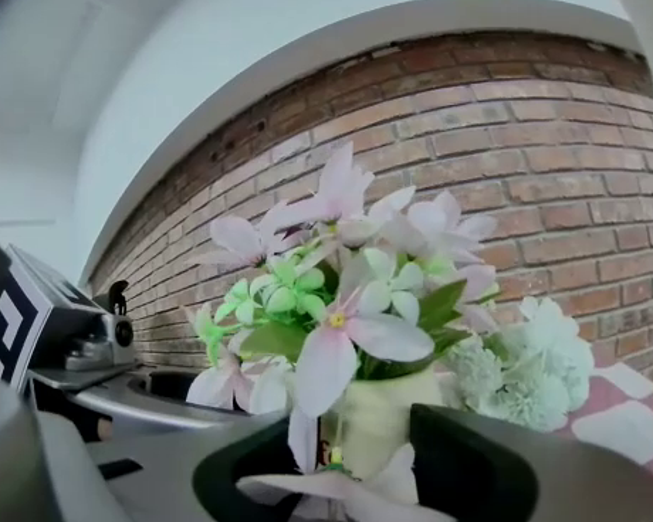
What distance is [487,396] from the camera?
0.118 metres

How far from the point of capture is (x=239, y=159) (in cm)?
57.4

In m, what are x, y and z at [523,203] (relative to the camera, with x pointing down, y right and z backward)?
(-0.120, 0.345, -0.292)

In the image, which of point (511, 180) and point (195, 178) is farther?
point (195, 178)

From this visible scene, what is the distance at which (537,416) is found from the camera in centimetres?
8.7

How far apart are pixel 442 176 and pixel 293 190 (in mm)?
317

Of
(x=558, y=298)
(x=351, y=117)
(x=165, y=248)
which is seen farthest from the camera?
(x=165, y=248)

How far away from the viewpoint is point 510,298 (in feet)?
0.975

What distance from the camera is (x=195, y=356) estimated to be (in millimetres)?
682

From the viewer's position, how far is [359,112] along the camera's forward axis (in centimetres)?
43.0

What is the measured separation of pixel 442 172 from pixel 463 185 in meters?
0.046

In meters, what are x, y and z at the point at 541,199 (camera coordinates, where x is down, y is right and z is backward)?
(-0.132, 0.380, -0.275)

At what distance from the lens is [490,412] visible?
110 mm

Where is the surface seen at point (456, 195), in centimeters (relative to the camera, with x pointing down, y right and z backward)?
(-12.9, 23.1, -34.7)

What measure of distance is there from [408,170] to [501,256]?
0.237 m

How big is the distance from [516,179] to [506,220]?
3.29 inches

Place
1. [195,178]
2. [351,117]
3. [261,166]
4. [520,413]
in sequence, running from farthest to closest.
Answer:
[195,178] → [261,166] → [351,117] → [520,413]

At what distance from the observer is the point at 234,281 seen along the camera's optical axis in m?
0.576

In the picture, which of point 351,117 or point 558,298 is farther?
point 351,117

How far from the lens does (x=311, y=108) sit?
0.480 metres

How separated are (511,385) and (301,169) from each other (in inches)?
20.65

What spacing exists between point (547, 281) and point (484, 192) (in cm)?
20.4

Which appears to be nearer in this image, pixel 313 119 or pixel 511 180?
pixel 511 180
